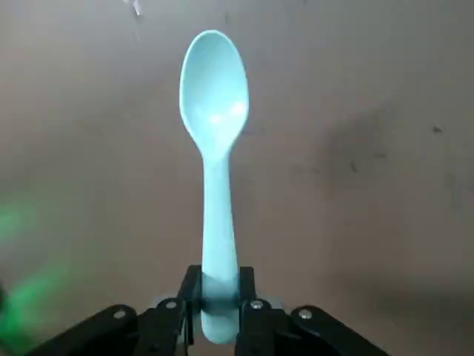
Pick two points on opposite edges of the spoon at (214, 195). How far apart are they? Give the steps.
Real size ≈ 14.0 cm
Edges: (214, 30), (214, 342)
Size in the image = 342 - 30 = 312 px
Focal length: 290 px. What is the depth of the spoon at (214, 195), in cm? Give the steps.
Depth = focal length × real size / size in the image = 290 × 14.0 / 312 = 13.0 cm
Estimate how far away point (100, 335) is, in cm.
9.1
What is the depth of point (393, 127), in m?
0.19
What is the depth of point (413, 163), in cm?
19.3
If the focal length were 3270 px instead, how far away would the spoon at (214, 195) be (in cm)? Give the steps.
Depth = focal length × real size / size in the image = 3270 × 14.0 / 312 = 146.7 cm
